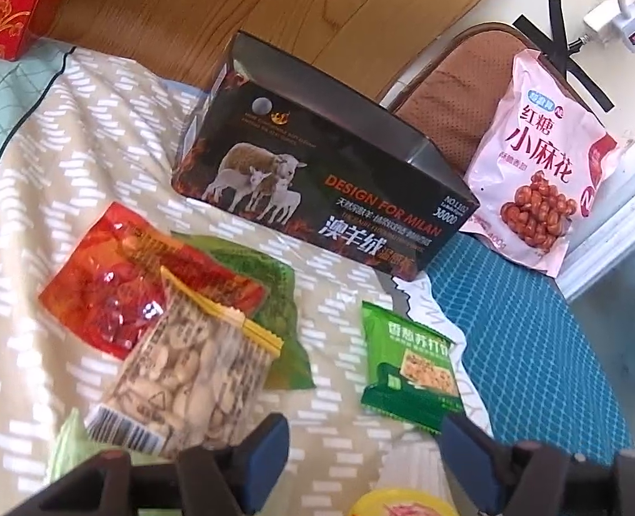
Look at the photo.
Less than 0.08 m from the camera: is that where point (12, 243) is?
No.
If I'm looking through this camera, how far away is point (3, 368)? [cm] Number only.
14.3
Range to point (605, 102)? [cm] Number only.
55.5
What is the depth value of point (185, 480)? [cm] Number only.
8.1
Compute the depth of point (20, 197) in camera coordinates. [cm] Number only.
19.3
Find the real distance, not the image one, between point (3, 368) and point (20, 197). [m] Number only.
0.090
